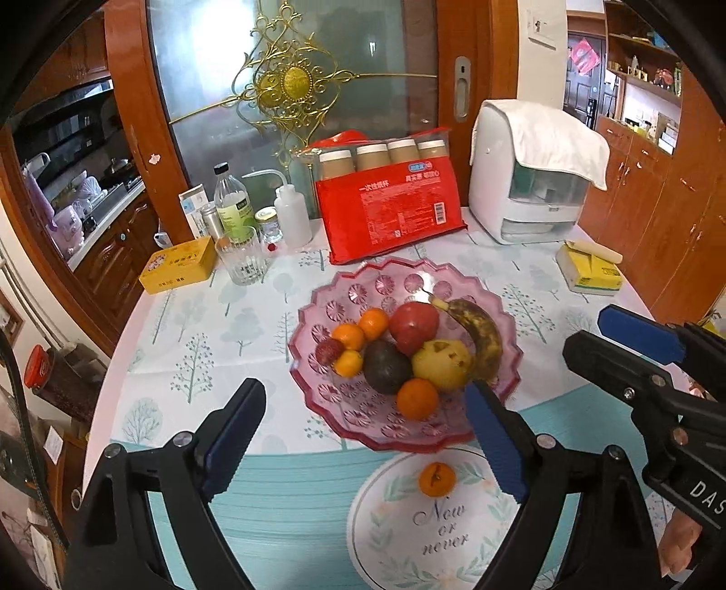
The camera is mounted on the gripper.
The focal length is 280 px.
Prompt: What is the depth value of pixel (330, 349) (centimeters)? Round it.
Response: 32 cm.

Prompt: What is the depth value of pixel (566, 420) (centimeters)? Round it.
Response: 28 cm.

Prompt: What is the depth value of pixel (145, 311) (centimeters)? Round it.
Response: 48 cm.

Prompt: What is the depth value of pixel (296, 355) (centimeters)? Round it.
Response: 31 cm.

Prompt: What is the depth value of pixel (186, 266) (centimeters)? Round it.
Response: 49 cm.

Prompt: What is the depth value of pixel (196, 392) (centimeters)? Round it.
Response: 35 cm.

